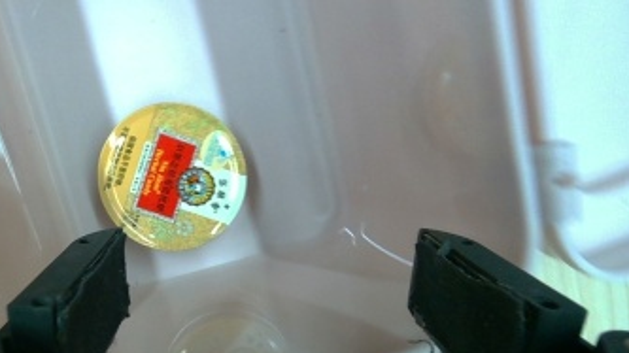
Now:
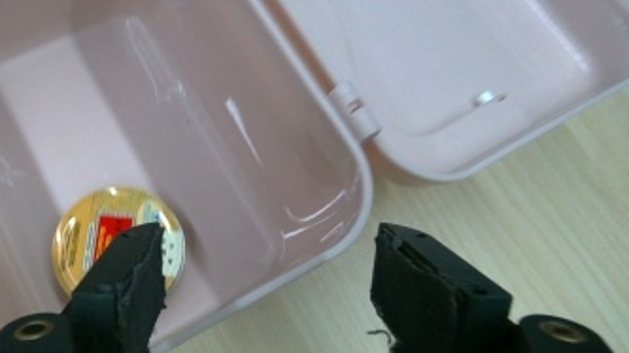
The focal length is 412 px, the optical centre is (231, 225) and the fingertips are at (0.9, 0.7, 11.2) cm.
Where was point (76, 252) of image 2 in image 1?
[126, 170]
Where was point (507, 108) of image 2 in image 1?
out of view
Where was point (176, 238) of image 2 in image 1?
[240, 182]
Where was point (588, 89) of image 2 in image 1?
out of view
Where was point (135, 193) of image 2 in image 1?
[203, 117]
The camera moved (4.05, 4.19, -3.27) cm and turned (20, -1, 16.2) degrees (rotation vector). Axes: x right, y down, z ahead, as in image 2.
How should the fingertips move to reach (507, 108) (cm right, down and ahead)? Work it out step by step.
Match in image 1: out of view, so can't triangulate
Estimated depth ≈ 17.5 cm
Right of the camera = (x − centre x) × depth / focal length = (507 − 231) × 17.5 / 412 = 11.7 cm
Down from the camera = (y − centre y) × depth / focal length = (108 − 225) × 17.5 / 412 = -5.0 cm
Offset = (right, down, depth) − fingertips = (11.7, -5.0, 17.5) − (0.9, 0.7, 11.2) = (10.8, -5.7, 6.3) cm
Between the fingers? no
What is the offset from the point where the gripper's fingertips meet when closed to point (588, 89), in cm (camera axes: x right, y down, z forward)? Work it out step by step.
Match in image 1: out of view, so can't triangulate
Estimated depth ≈ 18.7 cm
Right of the camera ≈ 16.4 cm
Down from the camera ≈ -6.3 cm
Offset = (right, down, depth) − fingertips = (16.4, -6.3, 18.7) − (0.9, 0.7, 11.2) = (15.5, -7.0, 7.5) cm
Between the fingers? no
